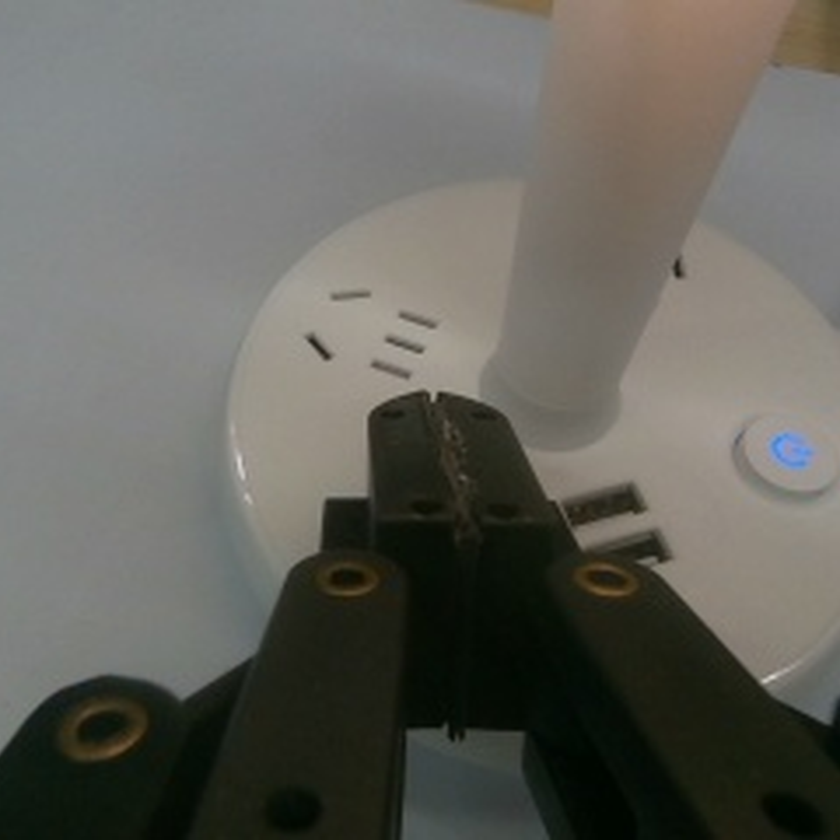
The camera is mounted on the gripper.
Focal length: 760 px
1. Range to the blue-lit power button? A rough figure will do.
Approx. 0.12 m
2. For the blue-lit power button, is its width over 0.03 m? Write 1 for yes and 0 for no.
0
